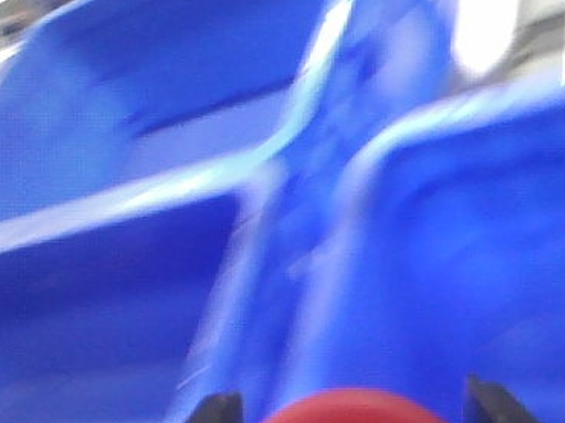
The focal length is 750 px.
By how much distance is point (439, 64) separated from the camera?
587 mm

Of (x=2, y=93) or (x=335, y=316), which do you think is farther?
(x=2, y=93)

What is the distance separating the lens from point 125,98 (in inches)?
32.31

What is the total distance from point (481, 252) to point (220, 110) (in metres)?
0.463

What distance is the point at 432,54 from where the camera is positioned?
577 mm

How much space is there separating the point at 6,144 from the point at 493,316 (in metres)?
0.511

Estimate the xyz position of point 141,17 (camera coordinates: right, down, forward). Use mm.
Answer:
(-131, -181, 726)

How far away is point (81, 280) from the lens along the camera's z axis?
0.502 m

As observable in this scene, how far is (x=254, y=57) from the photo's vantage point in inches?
28.58

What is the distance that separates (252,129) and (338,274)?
443 millimetres

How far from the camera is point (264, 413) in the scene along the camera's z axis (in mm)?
318

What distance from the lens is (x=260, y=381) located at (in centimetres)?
32.4

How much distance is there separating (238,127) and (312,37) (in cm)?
12.1

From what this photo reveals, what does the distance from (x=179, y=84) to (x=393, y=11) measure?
1.058 ft

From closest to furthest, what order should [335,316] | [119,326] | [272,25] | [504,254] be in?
[335,316]
[504,254]
[119,326]
[272,25]

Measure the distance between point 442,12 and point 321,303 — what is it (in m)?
0.380

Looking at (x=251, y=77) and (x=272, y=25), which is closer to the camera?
(x=272, y=25)

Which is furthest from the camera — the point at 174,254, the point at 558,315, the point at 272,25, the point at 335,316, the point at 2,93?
the point at 2,93

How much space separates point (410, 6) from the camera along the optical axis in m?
0.549

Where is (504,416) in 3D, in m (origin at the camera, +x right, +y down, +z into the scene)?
(0.030, 0.028, 0.098)

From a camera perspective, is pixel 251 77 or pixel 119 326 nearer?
pixel 119 326

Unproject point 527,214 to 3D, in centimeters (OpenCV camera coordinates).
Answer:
(11.6, 0.1, 34.8)

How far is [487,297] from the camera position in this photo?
0.397 meters
